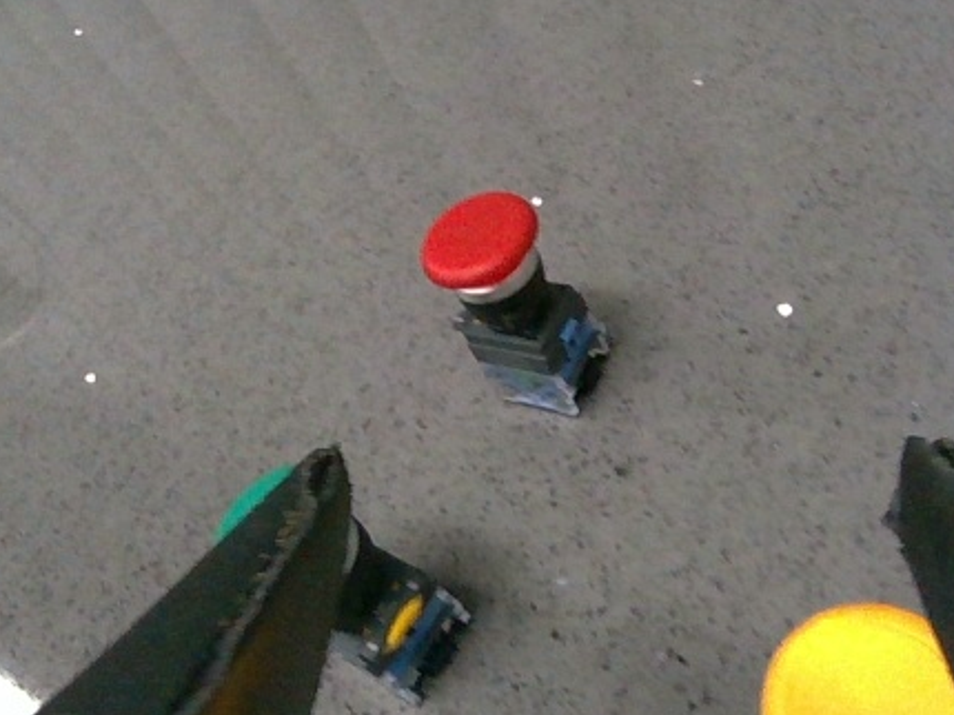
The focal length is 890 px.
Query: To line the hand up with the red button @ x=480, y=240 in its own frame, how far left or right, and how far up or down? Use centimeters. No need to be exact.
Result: left by 2cm, then down by 5cm
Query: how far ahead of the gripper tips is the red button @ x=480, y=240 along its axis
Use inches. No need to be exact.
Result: 6in
